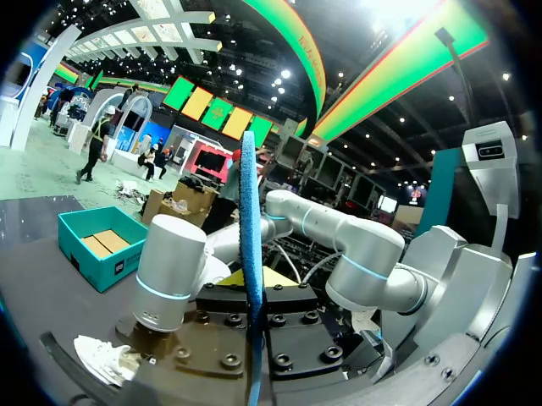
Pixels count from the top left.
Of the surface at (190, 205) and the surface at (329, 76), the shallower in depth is the surface at (190, 205).
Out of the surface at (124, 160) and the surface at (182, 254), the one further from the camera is the surface at (124, 160).
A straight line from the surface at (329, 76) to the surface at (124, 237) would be 5.97 m long.
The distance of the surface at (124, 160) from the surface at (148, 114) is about 1.90 m.
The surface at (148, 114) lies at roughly 4.72 m from the camera.
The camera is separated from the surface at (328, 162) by 2.27 m.
